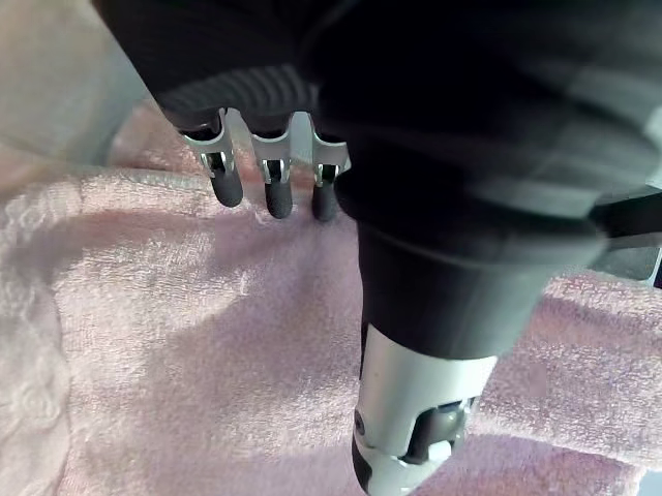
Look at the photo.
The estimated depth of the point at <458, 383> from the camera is 6 centimeters.
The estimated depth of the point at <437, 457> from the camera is 8 centimeters.
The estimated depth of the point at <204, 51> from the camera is 7 centimeters.
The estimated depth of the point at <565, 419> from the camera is 14 centimeters.
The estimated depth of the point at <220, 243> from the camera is 16 centimeters.
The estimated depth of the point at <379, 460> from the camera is 8 centimeters.
